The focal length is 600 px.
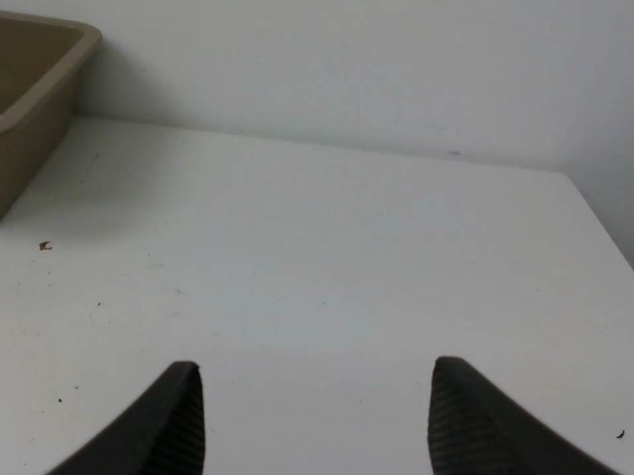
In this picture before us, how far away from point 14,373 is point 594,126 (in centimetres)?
54.9

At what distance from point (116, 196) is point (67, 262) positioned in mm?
88

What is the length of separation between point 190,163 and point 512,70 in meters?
0.308

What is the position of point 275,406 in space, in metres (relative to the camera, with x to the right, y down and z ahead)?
(-0.023, 0.094, 0.332)

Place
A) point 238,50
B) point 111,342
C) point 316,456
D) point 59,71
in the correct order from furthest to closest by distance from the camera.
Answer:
point 238,50
point 59,71
point 111,342
point 316,456

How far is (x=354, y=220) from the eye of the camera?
49.7 cm

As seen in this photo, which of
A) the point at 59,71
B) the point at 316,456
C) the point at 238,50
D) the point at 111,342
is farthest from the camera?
the point at 238,50

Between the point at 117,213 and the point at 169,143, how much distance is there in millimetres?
122

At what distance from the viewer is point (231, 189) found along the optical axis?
1.664 feet

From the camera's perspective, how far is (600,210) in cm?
66.3

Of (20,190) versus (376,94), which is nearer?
(20,190)

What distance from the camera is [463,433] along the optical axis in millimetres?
98

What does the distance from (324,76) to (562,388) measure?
1.117 feet

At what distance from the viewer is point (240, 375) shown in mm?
346

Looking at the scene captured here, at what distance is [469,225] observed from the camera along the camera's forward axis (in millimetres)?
515

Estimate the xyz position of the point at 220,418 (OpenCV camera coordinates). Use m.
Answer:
(-0.052, 0.098, 0.320)

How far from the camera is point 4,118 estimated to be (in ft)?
1.202

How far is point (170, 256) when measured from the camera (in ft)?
1.387

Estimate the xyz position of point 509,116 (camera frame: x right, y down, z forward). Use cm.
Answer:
(18.7, -11.8, 59.3)

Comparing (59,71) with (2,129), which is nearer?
(2,129)

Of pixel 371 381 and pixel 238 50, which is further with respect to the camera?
pixel 238 50

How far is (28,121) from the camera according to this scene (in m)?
0.378

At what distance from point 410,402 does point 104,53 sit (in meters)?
0.412
